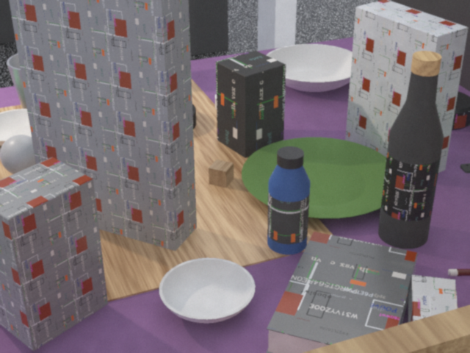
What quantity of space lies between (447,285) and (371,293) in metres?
0.079

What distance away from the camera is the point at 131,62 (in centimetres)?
76.7

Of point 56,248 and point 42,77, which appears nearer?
point 56,248

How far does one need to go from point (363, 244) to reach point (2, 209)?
1.292ft

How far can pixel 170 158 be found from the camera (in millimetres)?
805

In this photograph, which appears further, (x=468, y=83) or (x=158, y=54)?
(x=468, y=83)

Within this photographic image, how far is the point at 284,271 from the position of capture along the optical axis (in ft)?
2.754

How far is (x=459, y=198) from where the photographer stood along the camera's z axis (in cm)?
97.2

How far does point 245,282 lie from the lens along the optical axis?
2.607 ft

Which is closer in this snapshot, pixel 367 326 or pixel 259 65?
pixel 367 326

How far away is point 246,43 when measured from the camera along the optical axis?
3360mm

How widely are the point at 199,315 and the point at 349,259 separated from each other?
0.574 feet

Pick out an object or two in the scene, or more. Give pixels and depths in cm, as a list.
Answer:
- box (48, 252): 69.8 cm
- ball (17, 154): 98.6 cm

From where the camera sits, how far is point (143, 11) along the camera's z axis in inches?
28.76

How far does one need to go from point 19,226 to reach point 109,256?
8.37 inches

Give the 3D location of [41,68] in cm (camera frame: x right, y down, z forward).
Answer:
(-21.7, -12.0, 82.5)

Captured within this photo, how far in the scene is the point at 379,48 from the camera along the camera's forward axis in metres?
0.989

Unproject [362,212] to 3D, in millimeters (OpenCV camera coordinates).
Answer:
(157, 45, 909)
